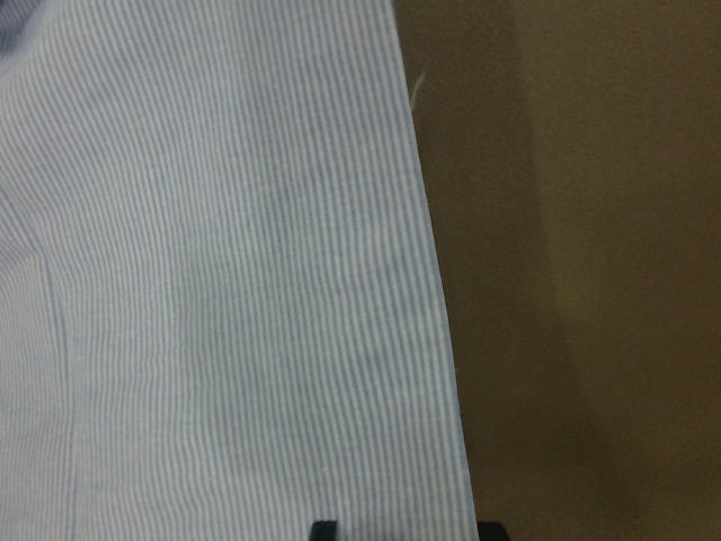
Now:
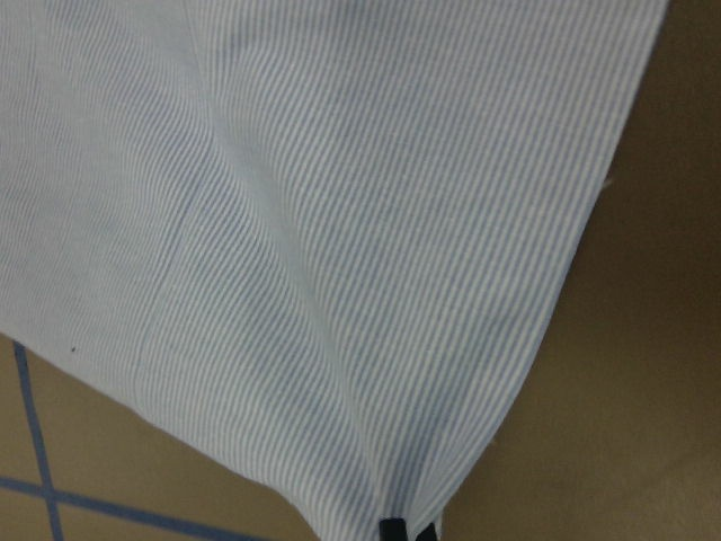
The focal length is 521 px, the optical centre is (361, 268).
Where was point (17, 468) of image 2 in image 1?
out of view
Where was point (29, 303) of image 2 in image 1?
out of view
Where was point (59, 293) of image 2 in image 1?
out of view
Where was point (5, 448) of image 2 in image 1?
out of view
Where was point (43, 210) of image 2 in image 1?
out of view
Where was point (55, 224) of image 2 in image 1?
out of view
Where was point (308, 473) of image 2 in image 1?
out of view
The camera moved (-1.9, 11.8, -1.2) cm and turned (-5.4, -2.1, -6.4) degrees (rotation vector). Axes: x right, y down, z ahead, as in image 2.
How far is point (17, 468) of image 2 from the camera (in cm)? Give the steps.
Same point in image 1: out of view, so can't triangulate
Depth by eye ≈ 32.8 cm
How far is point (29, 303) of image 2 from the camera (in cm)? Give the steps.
Same point in image 1: out of view, so can't triangulate
Depth by eye ≈ 26.8 cm
